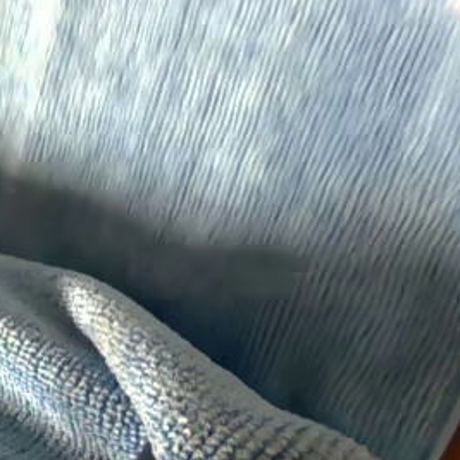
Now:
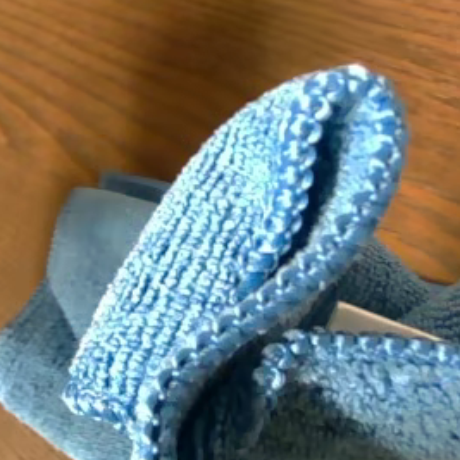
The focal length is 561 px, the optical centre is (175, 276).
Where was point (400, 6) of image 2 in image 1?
out of view
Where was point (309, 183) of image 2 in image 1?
moved
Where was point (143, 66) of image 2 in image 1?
out of view
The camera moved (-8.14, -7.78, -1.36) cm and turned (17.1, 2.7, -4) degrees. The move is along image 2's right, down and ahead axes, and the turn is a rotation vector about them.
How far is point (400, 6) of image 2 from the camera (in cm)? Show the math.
Match in image 1: out of view, so can't triangulate
Depth by eye ≈ 22.0 cm
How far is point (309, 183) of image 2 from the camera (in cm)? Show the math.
Match in image 1: it moved, so can't triangulate
Depth by eye ≈ 7.2 cm
